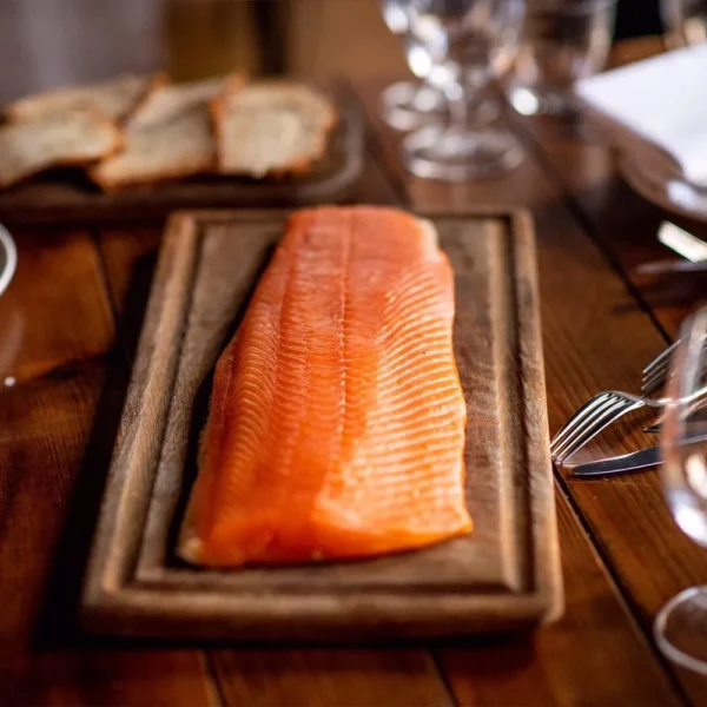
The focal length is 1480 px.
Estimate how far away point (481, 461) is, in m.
0.924
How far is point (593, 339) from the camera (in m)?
1.053
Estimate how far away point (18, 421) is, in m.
1.002
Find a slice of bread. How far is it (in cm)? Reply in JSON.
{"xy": [166, 138], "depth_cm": 126.6}
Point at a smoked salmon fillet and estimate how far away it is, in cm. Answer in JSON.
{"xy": [335, 401], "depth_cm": 92.9}
